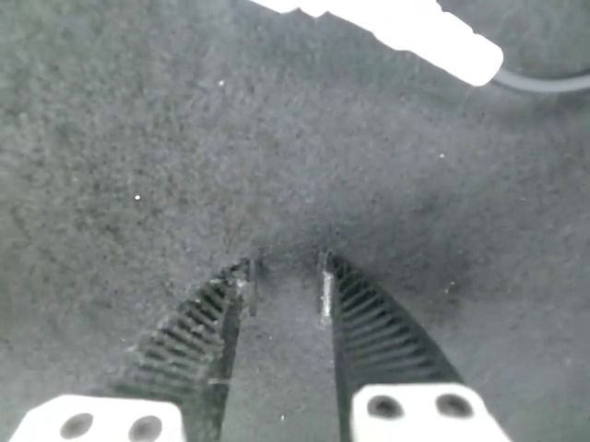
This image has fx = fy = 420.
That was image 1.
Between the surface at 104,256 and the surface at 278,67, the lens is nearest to the surface at 278,67.
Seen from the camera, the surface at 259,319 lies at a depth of 0.136 metres.
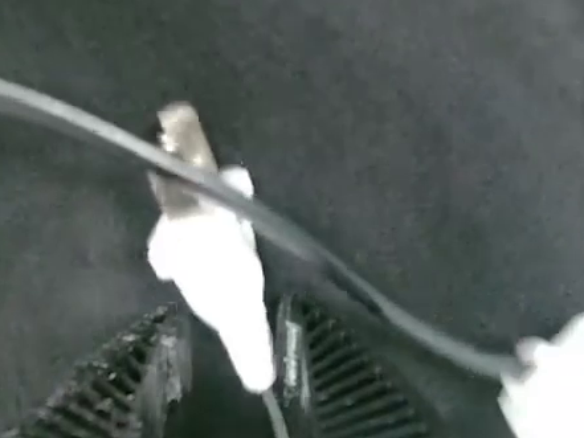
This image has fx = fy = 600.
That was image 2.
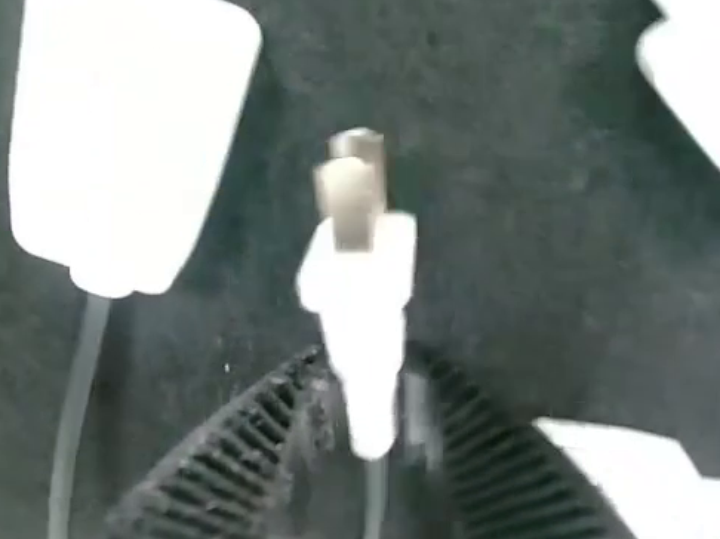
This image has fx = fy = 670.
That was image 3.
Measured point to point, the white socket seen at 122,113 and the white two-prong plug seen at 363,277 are 0.049 metres apart.
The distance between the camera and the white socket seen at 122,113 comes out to 0.116 metres.
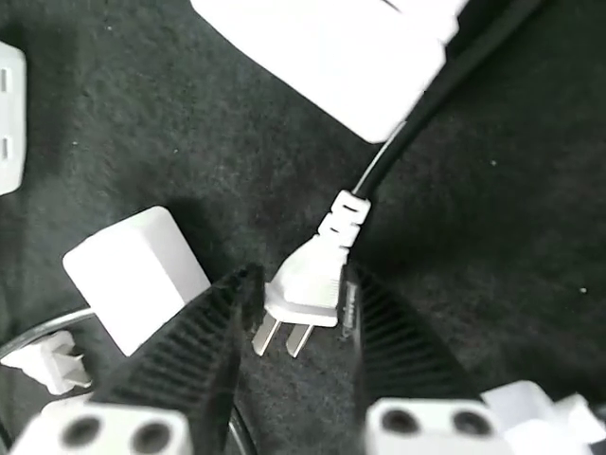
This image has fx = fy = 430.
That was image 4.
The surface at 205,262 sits 0.138 metres from the camera.
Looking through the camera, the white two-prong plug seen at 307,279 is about 0.118 metres away.
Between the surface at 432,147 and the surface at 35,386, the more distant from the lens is the surface at 35,386.
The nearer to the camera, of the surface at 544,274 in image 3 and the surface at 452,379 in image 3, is the surface at 452,379 in image 3.
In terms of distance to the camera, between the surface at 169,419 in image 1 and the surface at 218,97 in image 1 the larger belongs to the surface at 218,97 in image 1.
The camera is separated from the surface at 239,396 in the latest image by 0.158 metres.
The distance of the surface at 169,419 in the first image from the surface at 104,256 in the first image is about 0.068 metres.
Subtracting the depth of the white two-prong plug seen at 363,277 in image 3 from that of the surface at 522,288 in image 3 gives 0.036 metres.
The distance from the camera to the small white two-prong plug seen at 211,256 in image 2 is 0.112 metres.
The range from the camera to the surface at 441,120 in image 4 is 0.097 metres.
